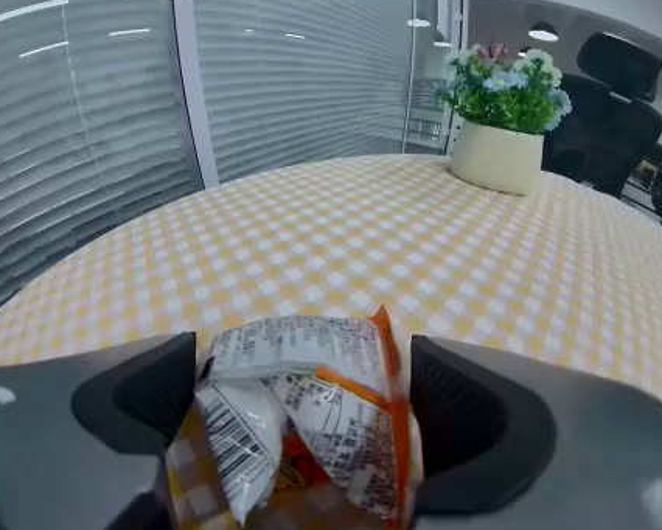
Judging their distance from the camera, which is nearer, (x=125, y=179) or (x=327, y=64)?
(x=125, y=179)

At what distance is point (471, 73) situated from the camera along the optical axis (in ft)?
0.708

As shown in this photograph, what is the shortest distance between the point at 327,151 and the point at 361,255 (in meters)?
0.572

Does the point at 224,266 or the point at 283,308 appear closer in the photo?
the point at 283,308

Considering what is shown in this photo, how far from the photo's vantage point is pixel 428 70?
1.084 m

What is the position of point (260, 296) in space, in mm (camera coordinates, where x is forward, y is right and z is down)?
(141, -43, 20)

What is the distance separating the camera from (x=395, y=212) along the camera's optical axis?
0.727 ft

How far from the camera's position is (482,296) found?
0.144 meters

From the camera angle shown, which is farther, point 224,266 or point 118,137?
point 118,137

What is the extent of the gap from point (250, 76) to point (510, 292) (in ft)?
1.633

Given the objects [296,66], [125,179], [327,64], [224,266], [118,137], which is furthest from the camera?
[327,64]

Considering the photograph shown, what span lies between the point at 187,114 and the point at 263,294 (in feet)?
1.151

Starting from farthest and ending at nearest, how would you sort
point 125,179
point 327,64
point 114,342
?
1. point 327,64
2. point 125,179
3. point 114,342

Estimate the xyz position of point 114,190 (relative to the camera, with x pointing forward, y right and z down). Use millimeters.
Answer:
(255, -328, -102)

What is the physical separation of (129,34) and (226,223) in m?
0.323

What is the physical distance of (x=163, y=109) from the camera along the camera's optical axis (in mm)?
255

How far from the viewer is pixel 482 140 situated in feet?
0.792

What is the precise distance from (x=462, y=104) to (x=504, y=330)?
0.897ft

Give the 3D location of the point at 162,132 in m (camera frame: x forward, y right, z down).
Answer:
(0.273, -0.264, -0.201)

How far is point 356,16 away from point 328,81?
0.257 m

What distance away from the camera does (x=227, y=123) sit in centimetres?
35.0

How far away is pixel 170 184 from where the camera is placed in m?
0.328

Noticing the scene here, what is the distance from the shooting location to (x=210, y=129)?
32.9cm
